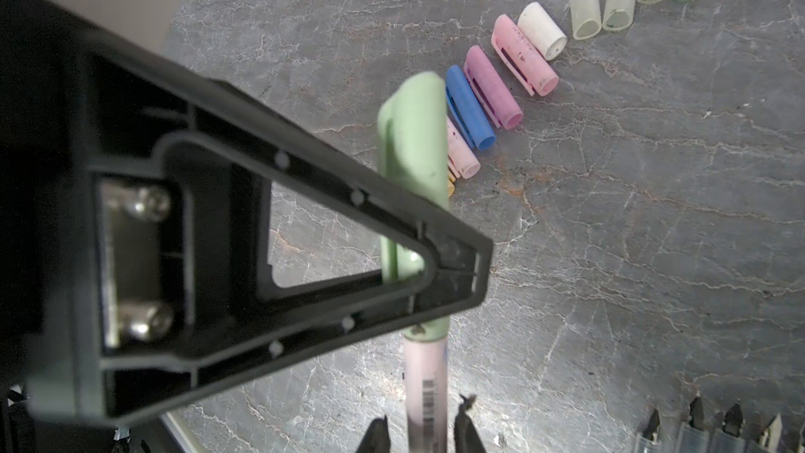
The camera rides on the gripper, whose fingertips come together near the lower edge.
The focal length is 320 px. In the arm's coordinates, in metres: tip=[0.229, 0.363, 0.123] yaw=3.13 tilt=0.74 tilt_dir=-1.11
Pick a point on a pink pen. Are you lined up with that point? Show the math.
Pink pen: at (426, 399)
Spot straight below the gripper: (414, 438)
Offset right in the picture ~ 0.009 m
Offset up in the picture ~ 0.013 m
Picture right, in the arm's axes = (cos(yaw), sin(yaw)) = (cos(3.13), sin(3.13)) = (-1.000, 0.012)
Picture up, in the arm's axes = (-sin(yaw), cos(yaw)) = (-0.012, -1.000)
Move = offset right * picture right + offset up * picture up = 0.009 * (-1.000, 0.012) + 0.013 * (-0.012, -1.000) = (-0.009, -0.013) m
Goal = tip + move = (0.229, 0.363) + (-0.009, -0.013) = (0.220, 0.350) m
Length of the move = sqrt((-0.009)**2 + (-0.013)**2) = 0.016 m
Lined up (within 0.02 m)? 0.016 < 0.02, so yes
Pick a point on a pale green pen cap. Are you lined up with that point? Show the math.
Pale green pen cap: at (411, 127)
Spot straight below the gripper: (414, 438)
Offset right in the picture ~ 0.013 m
Offset up in the picture ~ 0.072 m
Picture right, in the arm's axes = (cos(yaw), sin(yaw)) = (cos(3.13), sin(3.13)) = (-1.000, 0.012)
Picture up, in the arm's axes = (-sin(yaw), cos(yaw)) = (-0.012, -1.000)
Move = offset right * picture right + offset up * picture up = 0.013 * (-1.000, 0.012) + 0.072 * (-0.012, -1.000) = (-0.014, -0.072) m
Goal = tip + move = (0.229, 0.363) + (-0.014, -0.072) = (0.215, 0.291) m
Length of the move = sqrt((-0.014)**2 + (-0.072)**2) = 0.073 m
Lined up (within 0.02 m)? 0.073 >= 0.02, so no
